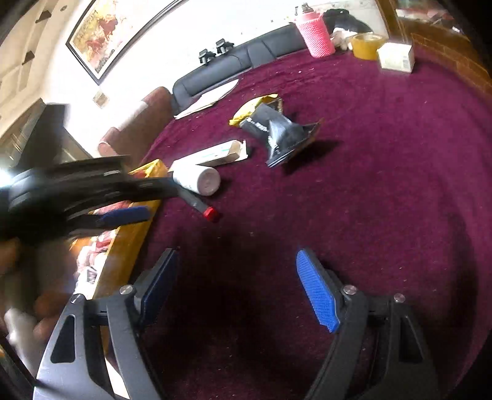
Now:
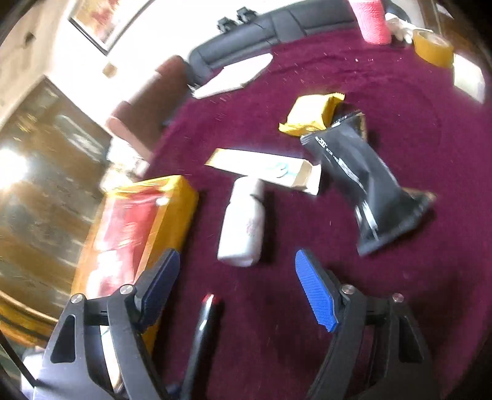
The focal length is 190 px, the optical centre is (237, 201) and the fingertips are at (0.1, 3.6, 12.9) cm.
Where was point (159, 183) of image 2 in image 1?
[143, 168]
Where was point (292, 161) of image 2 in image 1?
[230, 142]
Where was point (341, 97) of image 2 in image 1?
[274, 95]
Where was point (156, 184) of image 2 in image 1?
[140, 169]
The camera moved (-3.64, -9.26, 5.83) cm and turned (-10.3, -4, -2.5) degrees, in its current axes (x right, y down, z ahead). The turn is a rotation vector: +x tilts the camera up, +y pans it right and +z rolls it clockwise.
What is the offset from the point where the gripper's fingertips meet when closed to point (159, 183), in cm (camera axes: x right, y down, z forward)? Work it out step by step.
Match in image 1: (143, 168)
Lens distortion: too large to triangulate
Depth ≈ 23.5 cm
Right of the camera ≈ -10.3 cm
Down from the camera ≈ -2.4 cm
From the fingertips = (right, down, depth) − fingertips = (-10.3, -2.4, 23.5) − (0.1, 3.6, 12.9) = (-10.4, -6.0, 10.6) cm
Between the fingers? no
